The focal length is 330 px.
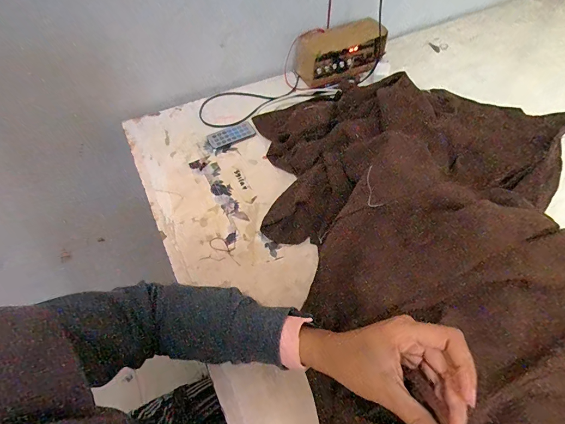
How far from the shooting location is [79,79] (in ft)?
1.838

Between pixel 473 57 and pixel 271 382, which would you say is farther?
pixel 473 57

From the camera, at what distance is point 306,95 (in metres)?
0.663

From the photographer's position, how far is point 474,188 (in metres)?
0.425

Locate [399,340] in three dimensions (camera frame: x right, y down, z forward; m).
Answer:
(0.095, 0.104, 0.270)

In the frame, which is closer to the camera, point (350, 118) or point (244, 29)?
point (350, 118)

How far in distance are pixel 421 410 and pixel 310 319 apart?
12.1cm

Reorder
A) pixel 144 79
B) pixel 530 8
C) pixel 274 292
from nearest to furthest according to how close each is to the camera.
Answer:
pixel 274 292 < pixel 144 79 < pixel 530 8

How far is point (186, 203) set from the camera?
529mm

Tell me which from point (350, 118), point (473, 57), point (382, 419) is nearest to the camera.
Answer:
point (382, 419)

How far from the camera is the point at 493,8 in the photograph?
2.832 feet

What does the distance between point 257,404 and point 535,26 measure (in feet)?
3.403

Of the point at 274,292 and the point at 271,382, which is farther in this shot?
the point at 274,292

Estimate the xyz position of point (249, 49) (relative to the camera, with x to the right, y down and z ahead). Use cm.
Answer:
(-7.1, -35.3, 71.8)

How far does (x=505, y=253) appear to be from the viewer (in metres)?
0.386

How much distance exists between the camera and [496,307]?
1.185 feet

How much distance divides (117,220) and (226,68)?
0.398m

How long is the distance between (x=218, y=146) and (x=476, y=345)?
478mm

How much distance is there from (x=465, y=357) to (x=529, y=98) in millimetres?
656

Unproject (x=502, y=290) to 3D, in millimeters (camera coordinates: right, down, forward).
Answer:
(247, 88, 372)

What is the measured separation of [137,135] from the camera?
61.3cm

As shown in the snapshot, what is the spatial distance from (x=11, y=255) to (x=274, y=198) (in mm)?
405

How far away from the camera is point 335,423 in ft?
1.115
